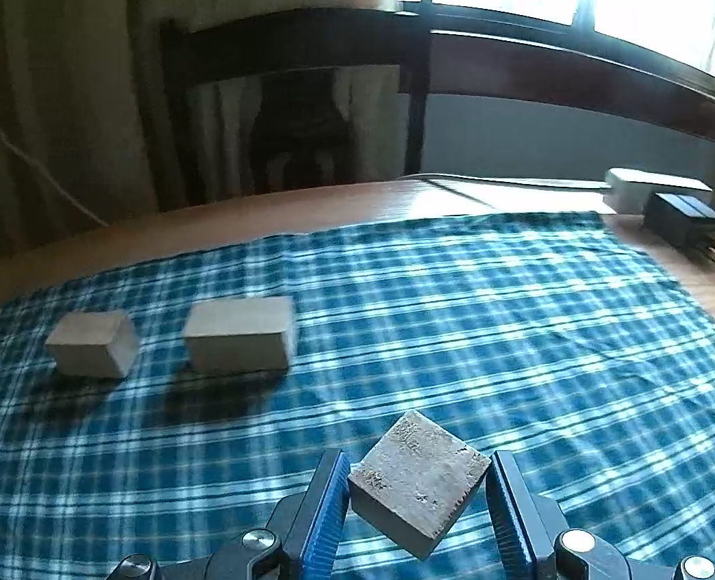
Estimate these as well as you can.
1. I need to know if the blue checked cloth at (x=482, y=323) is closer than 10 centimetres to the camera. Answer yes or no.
no
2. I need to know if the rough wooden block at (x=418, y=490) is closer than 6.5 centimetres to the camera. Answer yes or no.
no
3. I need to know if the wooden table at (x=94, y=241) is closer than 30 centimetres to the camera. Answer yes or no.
no
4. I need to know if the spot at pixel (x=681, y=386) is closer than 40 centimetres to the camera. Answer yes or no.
yes
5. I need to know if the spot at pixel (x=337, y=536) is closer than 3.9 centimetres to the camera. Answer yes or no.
no
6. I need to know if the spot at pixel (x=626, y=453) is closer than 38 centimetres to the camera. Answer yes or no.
yes
